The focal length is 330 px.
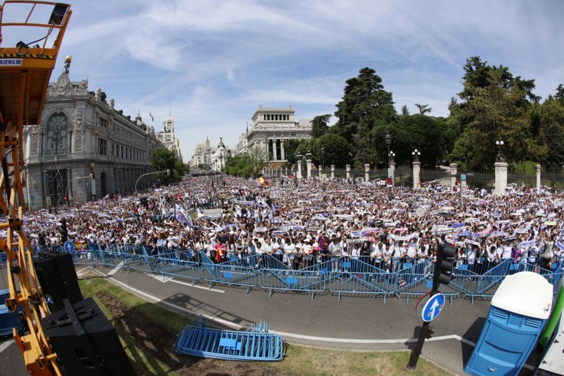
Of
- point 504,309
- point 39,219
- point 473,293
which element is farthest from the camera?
point 39,219

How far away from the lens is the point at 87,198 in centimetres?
5575

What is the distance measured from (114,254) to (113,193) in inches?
2143

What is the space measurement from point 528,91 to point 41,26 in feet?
216

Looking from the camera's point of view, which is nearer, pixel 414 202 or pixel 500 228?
pixel 500 228

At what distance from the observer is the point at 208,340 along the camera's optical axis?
7.71m

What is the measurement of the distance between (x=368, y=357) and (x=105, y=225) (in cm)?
2005

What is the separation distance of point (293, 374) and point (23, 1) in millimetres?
7847

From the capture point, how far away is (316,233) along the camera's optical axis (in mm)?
14633

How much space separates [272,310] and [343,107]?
68017mm

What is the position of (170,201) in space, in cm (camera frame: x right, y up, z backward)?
(-1208, -150, -3625)

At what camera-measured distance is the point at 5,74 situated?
16.3 feet

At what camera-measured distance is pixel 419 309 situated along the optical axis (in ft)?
31.3

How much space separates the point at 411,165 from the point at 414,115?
810cm

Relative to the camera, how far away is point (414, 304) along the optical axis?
9875mm

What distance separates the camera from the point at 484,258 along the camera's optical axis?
10953 mm

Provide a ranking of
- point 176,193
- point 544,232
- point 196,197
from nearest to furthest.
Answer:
point 544,232 → point 196,197 → point 176,193

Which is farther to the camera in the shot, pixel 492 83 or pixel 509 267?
pixel 492 83

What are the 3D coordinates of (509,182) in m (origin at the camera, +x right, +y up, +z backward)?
(22.24, 0.53, -32.78)

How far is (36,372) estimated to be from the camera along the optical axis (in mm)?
4840

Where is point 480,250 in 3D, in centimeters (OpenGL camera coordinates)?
(670, -212, -1130)

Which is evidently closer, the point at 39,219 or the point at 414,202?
the point at 414,202

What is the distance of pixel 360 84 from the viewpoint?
69.1 meters
